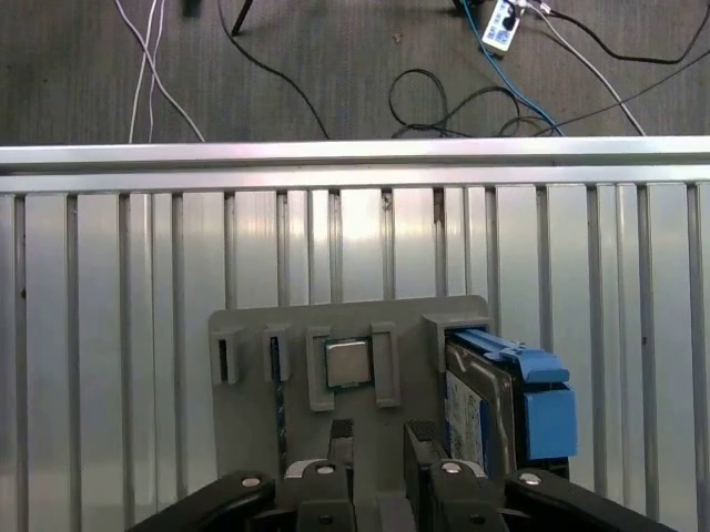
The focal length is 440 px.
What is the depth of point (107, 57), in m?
1.188
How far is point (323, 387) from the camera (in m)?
0.315
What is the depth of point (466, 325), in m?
0.291
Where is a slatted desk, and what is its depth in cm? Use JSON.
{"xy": [112, 331], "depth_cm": 33.1}
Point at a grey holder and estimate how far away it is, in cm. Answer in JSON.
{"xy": [243, 442], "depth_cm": 32.2}
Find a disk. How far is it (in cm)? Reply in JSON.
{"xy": [479, 412], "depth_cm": 22.1}
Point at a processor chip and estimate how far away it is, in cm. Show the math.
Location: (347, 361)
Edges: (348, 339), (348, 387)
Size in pixels = 387 - 339 = 48 px
Actual size ≈ 3.4 cm
Distance = focal length × actual size / size in pixels = 440 × 3.4 / 48 = 31.2 cm
